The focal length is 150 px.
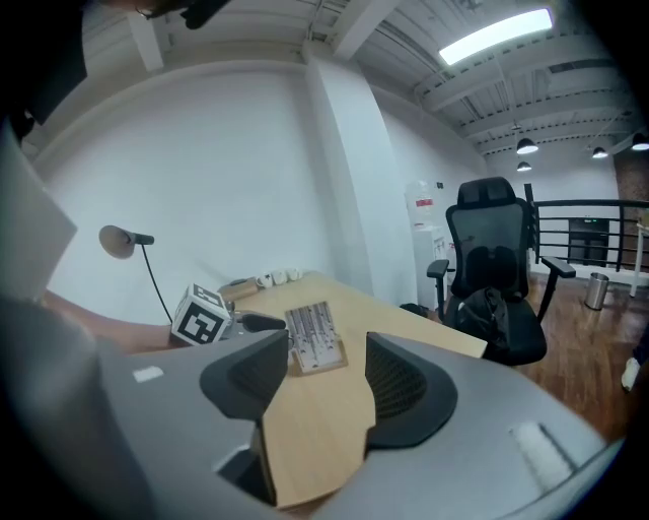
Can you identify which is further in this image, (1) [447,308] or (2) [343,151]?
(2) [343,151]

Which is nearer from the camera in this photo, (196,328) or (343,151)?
(196,328)

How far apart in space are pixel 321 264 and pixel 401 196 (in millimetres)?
829

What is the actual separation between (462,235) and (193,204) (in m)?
1.649

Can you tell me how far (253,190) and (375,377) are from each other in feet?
3.520

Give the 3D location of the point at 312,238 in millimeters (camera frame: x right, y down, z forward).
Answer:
(-87, -150, 1080)

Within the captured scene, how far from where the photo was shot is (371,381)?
98 mm

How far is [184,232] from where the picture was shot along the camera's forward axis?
729 millimetres

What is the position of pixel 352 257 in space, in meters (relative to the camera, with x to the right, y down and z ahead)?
(0.202, -0.013, 1.125)

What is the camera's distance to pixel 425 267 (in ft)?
4.346

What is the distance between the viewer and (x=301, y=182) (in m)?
1.010

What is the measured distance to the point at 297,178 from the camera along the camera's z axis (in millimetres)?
995

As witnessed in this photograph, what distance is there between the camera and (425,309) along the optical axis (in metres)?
1.383

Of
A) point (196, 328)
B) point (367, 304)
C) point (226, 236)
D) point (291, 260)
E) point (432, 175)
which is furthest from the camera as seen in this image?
point (432, 175)

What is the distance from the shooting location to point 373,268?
1018 millimetres

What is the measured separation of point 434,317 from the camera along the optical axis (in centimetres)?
124.5

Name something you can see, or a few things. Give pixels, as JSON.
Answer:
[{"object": "stand", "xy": [313, 337]}]

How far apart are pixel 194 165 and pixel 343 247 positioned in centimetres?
119.1
